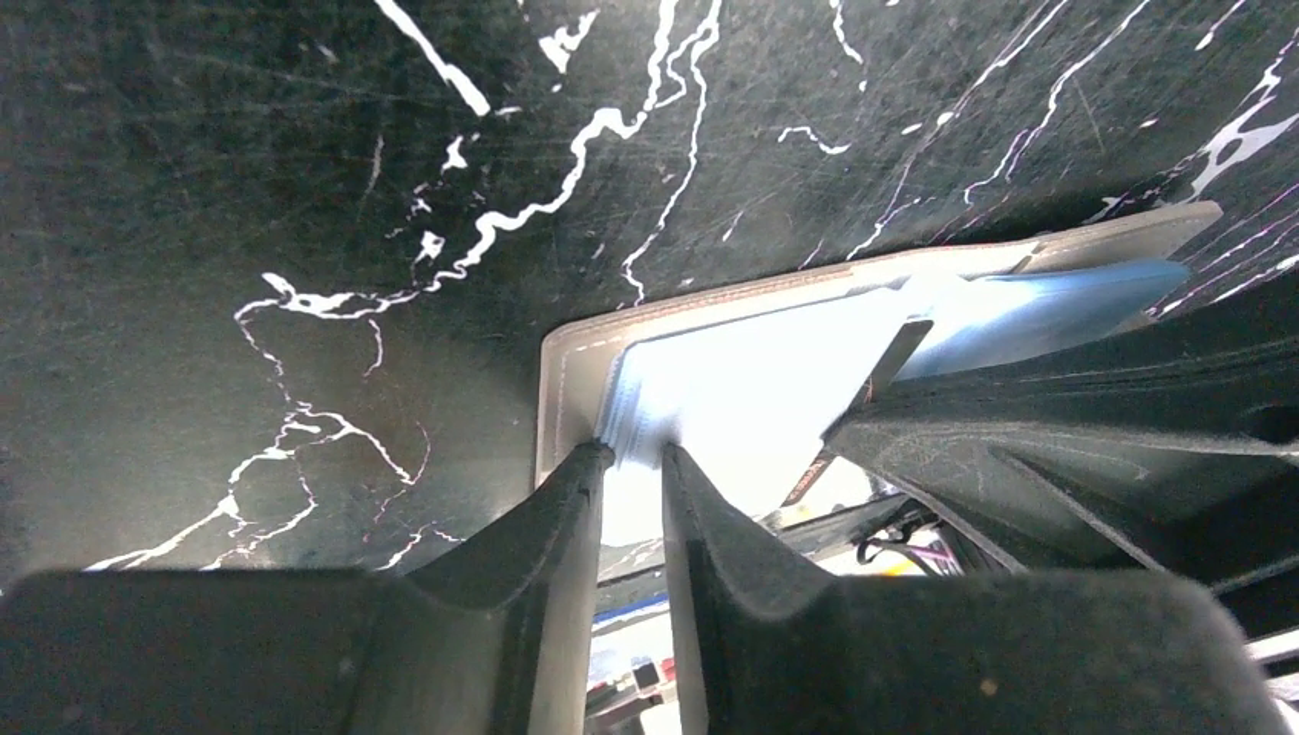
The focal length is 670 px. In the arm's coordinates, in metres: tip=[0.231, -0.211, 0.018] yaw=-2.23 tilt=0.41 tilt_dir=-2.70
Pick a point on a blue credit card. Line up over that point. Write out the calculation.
Blue credit card: pixel (1057, 307)
Going straight down, the gripper lands at: (627, 452)
Offset right in the image ≈ 0.104 m
Offset up in the image ≈ 0.014 m
Image right, in the arm's axes = (cos(yaw), sin(yaw)) = (cos(-2.23), sin(-2.23)) = (-0.612, -0.790)
Image up, in the arm's axes = (-sin(yaw), cos(yaw)) = (0.790, -0.612)
Move = offset right × image right + offset up × image up = 0.104 × (-0.612, -0.790) + 0.014 × (0.790, -0.612) = (-0.053, -0.091) m
Target = tip + move = (0.231, -0.211) + (-0.053, -0.091) = (0.178, -0.302) m
Distance to move = √((-0.053)² + (-0.091)²) = 0.105 m
Lined up to begin with (within 0.02 m)? 0.105 ≥ 0.02, so no
